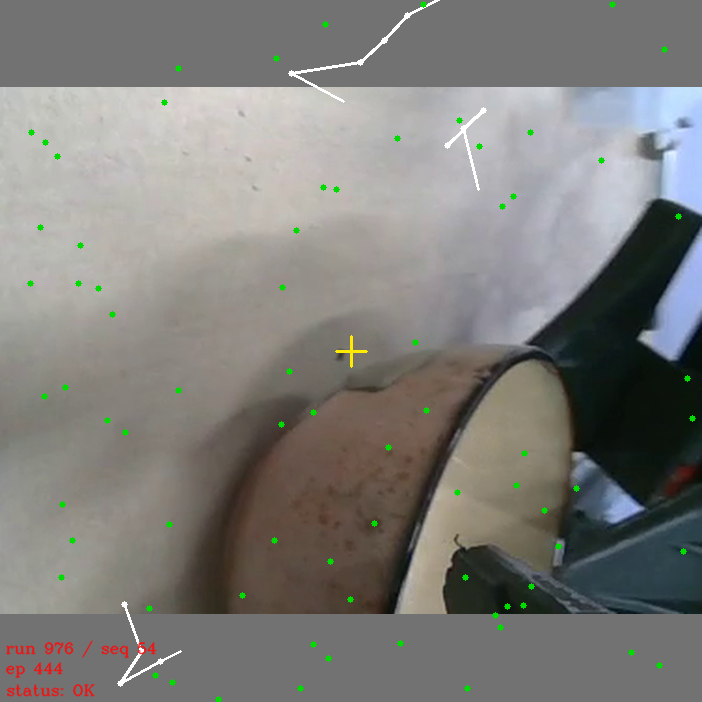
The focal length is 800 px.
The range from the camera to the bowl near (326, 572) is seventeen centimetres.
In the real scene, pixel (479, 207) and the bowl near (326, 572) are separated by twenty-one centimetres, point to point.
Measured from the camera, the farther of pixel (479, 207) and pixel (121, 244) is pixel (479, 207).
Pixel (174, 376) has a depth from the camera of nineteen centimetres.
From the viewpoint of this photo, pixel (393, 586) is fifteen centimetres away.
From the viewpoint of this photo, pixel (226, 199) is twenty centimetres away.
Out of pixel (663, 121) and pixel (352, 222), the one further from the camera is pixel (663, 121).
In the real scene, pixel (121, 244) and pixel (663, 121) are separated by thirty-one centimetres, point to point.
